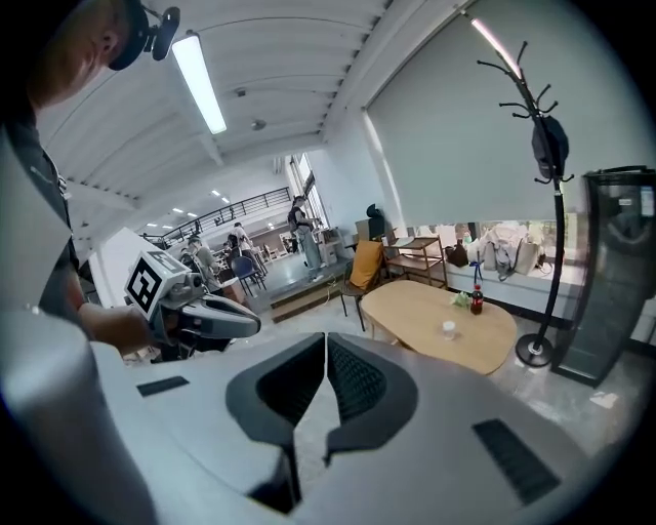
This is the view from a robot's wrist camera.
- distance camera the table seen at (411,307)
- About 2.9 feet
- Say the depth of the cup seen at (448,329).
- About 1.8 feet
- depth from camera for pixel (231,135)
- About 5.7 feet
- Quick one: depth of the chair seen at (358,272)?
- About 5.5 feet
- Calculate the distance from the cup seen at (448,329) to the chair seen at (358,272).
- About 3.8 feet
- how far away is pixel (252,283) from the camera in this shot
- About 10.6 feet
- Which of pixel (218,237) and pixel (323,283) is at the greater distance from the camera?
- Pixel (218,237)
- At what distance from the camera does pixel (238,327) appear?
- About 0.6 feet
